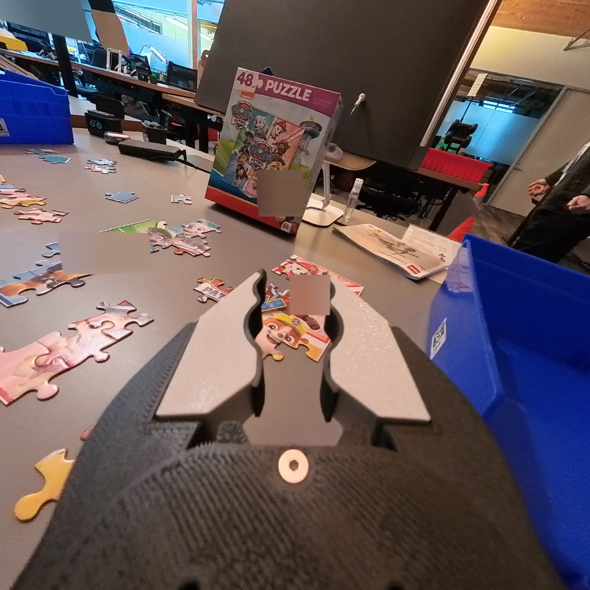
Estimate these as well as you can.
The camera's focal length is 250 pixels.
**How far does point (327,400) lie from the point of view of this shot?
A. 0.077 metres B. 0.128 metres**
A.

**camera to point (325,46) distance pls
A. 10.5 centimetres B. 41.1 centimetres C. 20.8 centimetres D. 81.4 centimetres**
B.

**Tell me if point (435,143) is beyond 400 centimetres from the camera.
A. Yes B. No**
B.

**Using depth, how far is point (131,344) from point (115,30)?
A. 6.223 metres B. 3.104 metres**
B.

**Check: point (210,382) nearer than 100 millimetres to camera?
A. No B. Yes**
B.

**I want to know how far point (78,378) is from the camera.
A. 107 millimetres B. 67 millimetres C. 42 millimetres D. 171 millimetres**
D.

